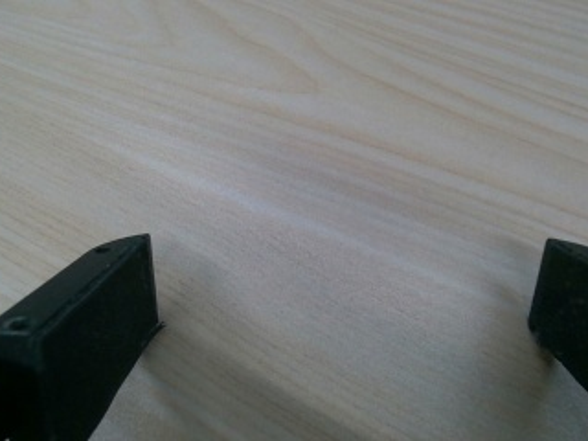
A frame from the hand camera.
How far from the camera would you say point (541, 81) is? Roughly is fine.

13 centimeters

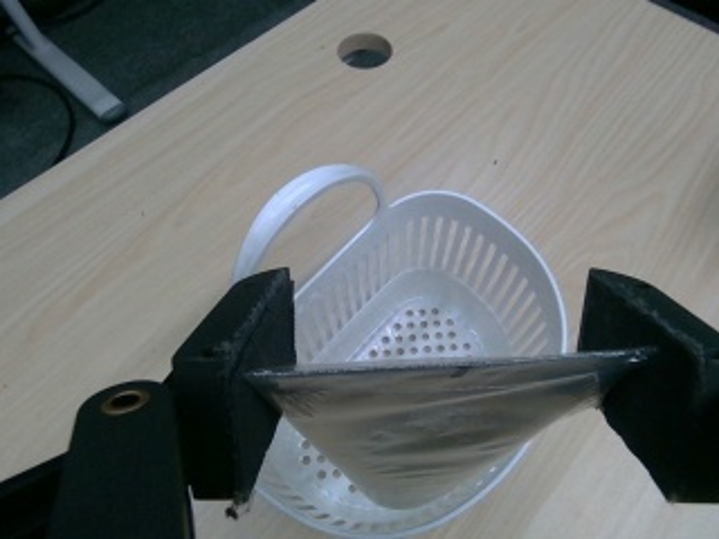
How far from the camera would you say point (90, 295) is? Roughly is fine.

34 centimeters

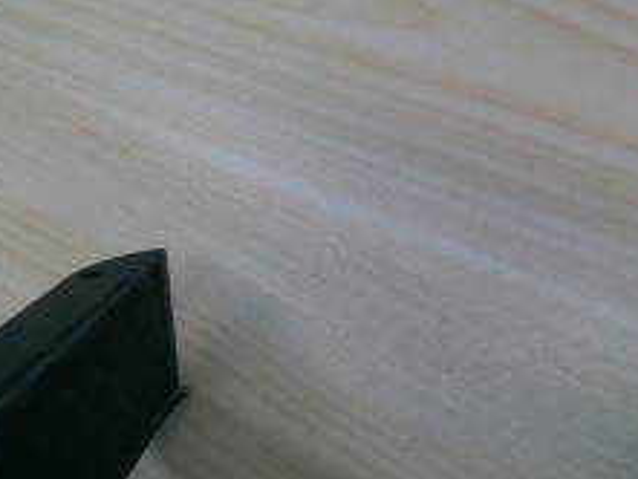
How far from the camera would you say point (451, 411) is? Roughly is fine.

10 centimeters

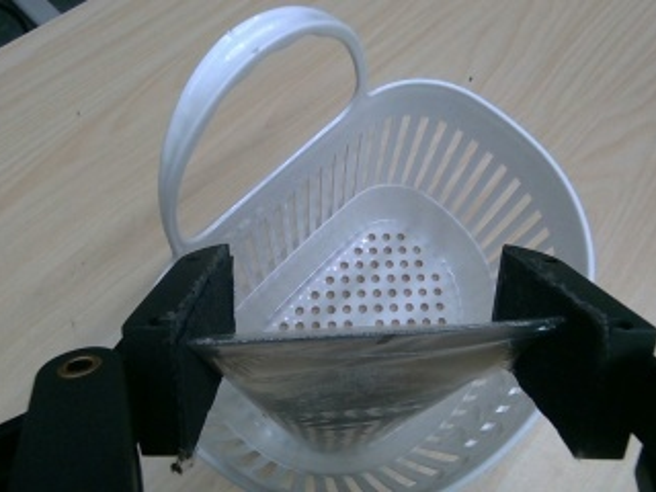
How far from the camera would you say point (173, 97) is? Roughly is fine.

30 centimeters

